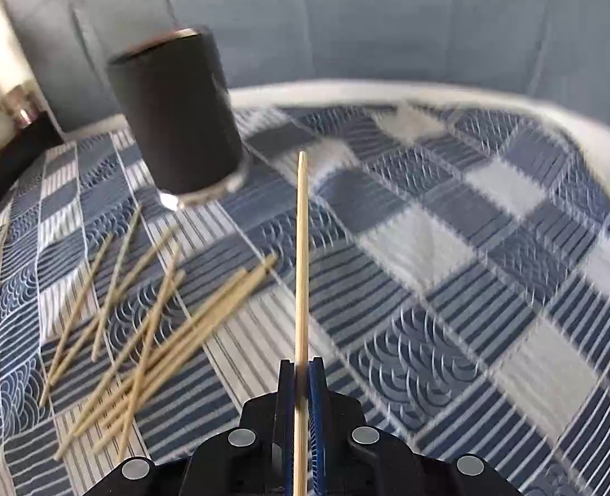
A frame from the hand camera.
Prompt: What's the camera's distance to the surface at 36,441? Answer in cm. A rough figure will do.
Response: around 18 centimetres

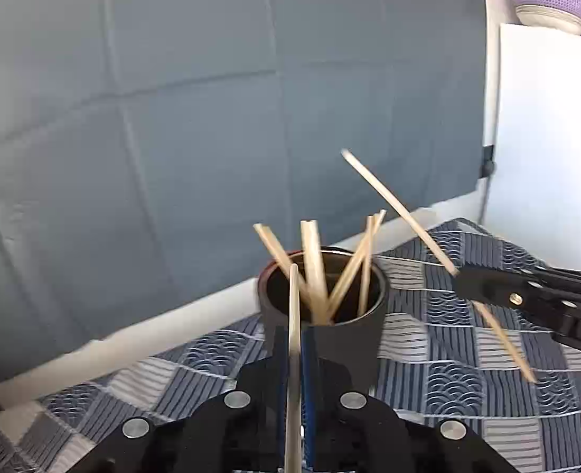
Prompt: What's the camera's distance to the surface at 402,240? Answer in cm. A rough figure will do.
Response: around 63 centimetres

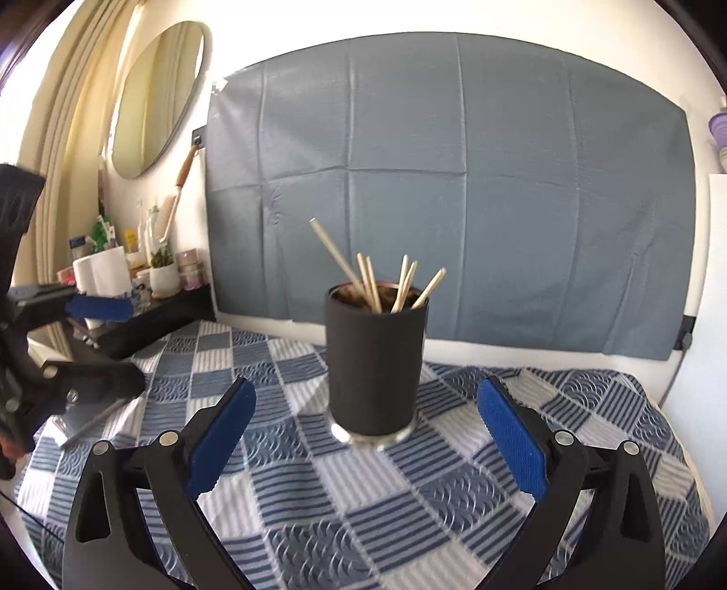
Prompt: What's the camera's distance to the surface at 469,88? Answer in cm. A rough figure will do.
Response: around 35 centimetres

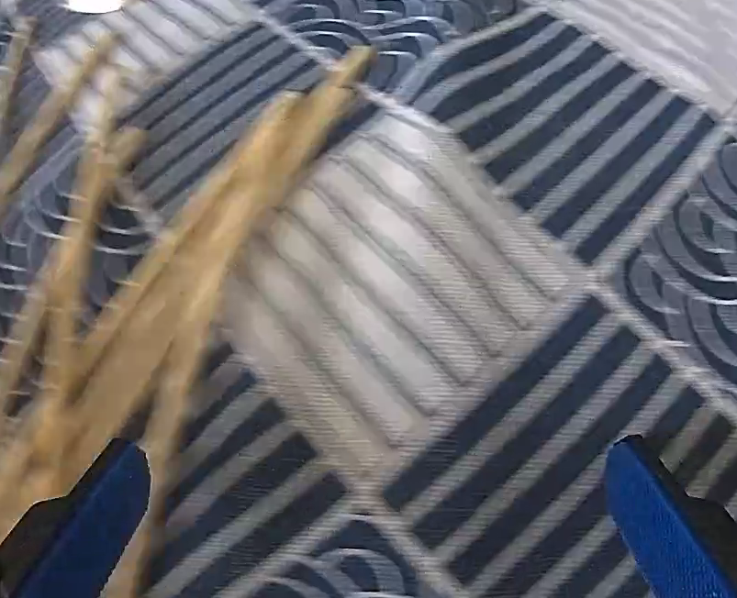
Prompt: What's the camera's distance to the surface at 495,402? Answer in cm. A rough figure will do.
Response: around 12 centimetres

